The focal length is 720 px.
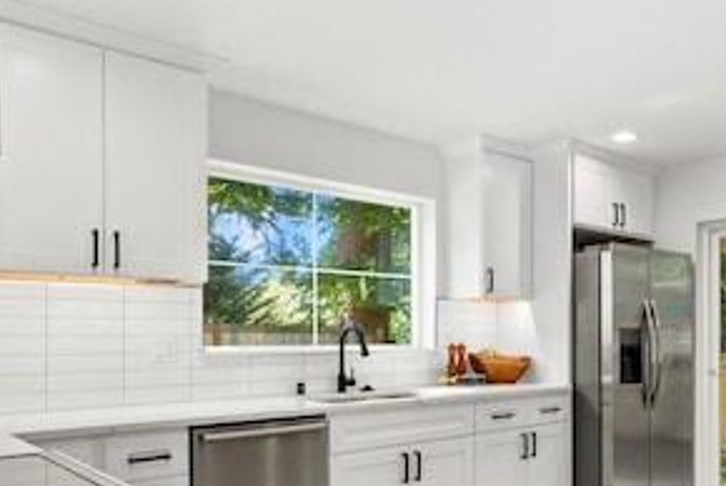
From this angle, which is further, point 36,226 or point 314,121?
point 314,121

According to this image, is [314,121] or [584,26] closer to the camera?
[584,26]

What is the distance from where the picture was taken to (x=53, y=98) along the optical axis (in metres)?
2.96

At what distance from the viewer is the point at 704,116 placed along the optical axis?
370 centimetres

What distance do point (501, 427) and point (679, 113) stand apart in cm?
190

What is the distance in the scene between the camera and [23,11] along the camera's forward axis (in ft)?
9.57

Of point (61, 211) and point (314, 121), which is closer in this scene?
point (61, 211)

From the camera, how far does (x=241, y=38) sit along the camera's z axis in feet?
10.2

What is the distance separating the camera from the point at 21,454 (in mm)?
1891

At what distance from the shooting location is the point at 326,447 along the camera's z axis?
3075mm

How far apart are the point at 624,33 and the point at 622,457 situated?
2390mm

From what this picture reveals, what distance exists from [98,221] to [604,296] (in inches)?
105

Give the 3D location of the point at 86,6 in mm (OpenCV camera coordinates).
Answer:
(-946, -806, 2904)

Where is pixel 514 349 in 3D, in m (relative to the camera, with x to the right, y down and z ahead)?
(0.98, 0.69, 4.47)

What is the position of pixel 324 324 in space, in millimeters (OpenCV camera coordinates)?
(-191, 458, 3953)

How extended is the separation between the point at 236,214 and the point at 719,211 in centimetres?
299

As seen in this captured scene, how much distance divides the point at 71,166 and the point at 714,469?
13.4 feet

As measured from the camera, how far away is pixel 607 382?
3.98 meters

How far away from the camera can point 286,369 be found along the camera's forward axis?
12.2 feet

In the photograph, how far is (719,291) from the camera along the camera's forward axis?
14.9ft

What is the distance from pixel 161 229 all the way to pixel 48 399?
2.71 ft
